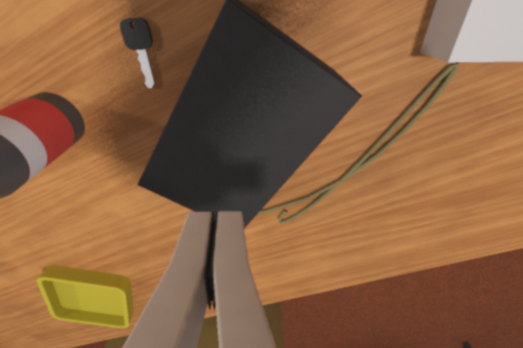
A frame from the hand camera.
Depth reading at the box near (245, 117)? roughly 13.6 centimetres
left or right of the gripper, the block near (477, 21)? right
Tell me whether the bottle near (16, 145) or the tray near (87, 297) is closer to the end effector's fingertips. the bottle
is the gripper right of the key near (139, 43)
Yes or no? yes
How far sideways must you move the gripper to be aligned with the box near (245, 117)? right by 1.2 centimetres
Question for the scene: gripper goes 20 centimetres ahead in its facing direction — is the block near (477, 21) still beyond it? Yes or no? no
